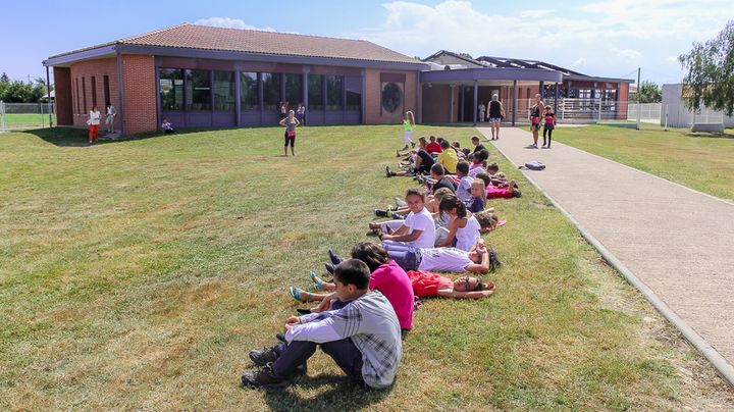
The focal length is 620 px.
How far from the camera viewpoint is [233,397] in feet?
14.1

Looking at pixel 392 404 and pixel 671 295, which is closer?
pixel 392 404

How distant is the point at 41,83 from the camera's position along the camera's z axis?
72.1m

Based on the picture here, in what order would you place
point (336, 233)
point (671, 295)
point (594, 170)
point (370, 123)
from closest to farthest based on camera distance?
1. point (671, 295)
2. point (336, 233)
3. point (594, 170)
4. point (370, 123)

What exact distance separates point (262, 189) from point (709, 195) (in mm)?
9267

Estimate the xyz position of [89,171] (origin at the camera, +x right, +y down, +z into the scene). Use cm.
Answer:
(-785, -96, 1741)

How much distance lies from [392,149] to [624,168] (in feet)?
27.7

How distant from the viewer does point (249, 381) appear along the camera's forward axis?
440 centimetres

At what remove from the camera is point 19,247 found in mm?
8898

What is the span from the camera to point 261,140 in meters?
25.7

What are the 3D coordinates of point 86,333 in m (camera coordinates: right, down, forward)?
(-2.57, 1.17, 5.64)

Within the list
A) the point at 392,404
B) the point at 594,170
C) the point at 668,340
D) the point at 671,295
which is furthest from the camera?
the point at 594,170

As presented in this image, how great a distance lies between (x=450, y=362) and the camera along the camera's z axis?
4668 mm

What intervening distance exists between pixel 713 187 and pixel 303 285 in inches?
435

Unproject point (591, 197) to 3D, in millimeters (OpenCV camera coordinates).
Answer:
(4244, -164, 11633)

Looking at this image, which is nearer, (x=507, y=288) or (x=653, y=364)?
(x=653, y=364)

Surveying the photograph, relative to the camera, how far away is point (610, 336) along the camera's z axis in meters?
5.00

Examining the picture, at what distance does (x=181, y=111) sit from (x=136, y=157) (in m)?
9.70

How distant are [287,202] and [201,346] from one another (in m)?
7.04

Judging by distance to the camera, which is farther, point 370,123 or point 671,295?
point 370,123

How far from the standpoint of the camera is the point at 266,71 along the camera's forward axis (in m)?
32.7

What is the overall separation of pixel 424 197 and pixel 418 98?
3305 centimetres

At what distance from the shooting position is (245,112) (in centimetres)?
3212
